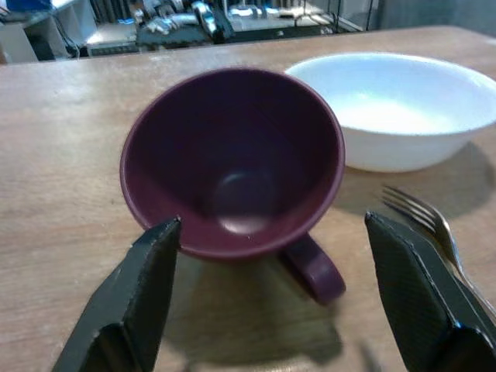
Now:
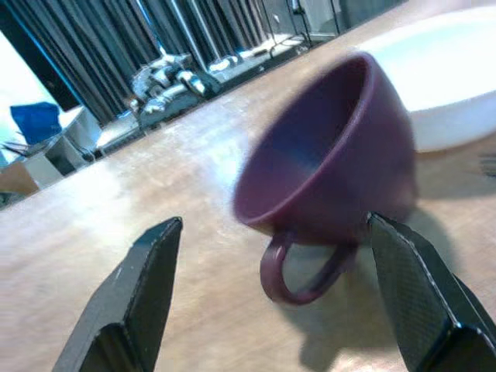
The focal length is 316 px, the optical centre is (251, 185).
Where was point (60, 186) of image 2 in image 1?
[25, 69]
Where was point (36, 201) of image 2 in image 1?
out of view
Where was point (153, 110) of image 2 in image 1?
[156, 30]
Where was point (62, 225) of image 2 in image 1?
[12, 109]
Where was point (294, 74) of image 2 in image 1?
[293, 52]
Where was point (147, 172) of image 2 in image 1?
[116, 90]
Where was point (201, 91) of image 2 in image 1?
[211, 31]
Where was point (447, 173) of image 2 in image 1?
[357, 191]
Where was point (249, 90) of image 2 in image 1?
[246, 50]
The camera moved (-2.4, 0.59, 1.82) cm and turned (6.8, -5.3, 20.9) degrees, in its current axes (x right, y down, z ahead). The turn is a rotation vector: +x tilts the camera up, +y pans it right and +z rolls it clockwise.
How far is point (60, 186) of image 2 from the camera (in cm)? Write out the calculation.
In image 1: (25, 69)
Lens distortion: small
With the camera's turn undone = (25, 69) rotated by (-6.8, 5.3, -20.9) degrees = (53, 190)
Disparity in x = 53 - 60 = -7 px, too small to triangulate
Depth: about 49.3 cm
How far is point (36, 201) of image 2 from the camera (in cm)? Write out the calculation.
In image 1: out of view, so can't triangulate
Depth: about 47.9 cm
